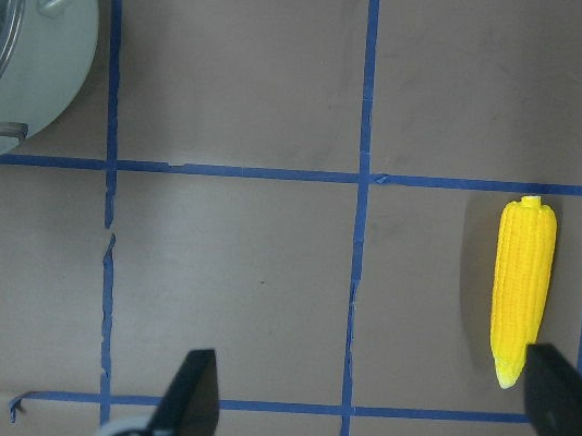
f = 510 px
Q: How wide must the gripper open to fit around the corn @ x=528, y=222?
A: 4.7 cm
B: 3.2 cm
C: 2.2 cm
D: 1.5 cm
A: A
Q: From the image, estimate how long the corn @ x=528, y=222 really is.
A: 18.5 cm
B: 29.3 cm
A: A
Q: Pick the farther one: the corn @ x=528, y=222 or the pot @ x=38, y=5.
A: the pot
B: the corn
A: B
